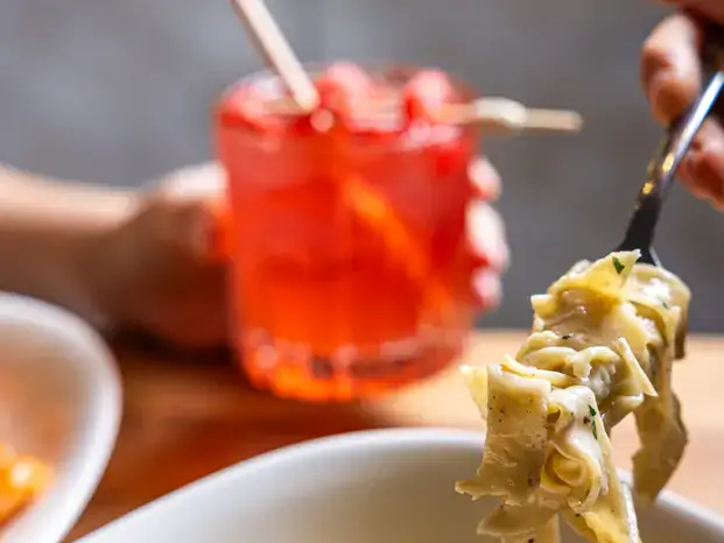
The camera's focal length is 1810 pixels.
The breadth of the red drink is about 7.6cm.
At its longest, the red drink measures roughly 10.8cm.
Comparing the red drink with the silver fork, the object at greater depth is the red drink.
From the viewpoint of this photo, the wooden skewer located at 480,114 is 58.1cm away.
